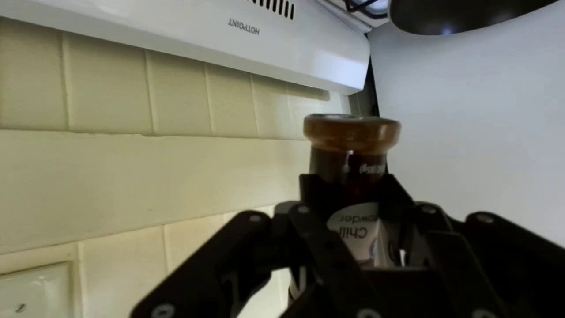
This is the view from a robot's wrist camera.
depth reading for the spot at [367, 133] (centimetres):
14.3
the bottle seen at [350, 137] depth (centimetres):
14.4
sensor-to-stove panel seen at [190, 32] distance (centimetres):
31.7
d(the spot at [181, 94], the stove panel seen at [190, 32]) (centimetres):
10.0
